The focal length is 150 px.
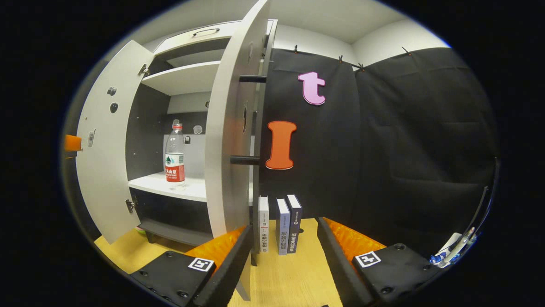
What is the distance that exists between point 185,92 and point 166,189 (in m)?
0.543

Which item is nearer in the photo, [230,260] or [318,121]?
[230,260]

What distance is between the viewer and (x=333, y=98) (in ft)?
3.060

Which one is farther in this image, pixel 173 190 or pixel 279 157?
pixel 279 157

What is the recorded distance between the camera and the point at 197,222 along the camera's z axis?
0.525 m

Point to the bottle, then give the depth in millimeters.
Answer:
(174, 153), 403 millimeters

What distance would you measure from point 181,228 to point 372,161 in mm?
1149

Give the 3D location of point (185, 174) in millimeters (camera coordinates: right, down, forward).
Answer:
(-436, 110, 641)

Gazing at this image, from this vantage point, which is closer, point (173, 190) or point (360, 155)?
point (173, 190)

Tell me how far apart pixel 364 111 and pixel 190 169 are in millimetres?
1207

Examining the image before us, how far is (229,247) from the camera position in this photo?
93 millimetres

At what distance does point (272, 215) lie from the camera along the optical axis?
89.5 cm

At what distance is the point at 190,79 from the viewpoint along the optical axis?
0.465m

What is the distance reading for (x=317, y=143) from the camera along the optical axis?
91.5cm

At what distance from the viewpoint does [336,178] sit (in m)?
0.923

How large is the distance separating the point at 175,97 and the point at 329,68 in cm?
111.7

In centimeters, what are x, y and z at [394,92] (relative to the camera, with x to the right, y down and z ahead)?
(77.9, -47.1, 63.4)

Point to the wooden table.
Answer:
[288, 278]

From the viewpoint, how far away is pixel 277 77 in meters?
0.910
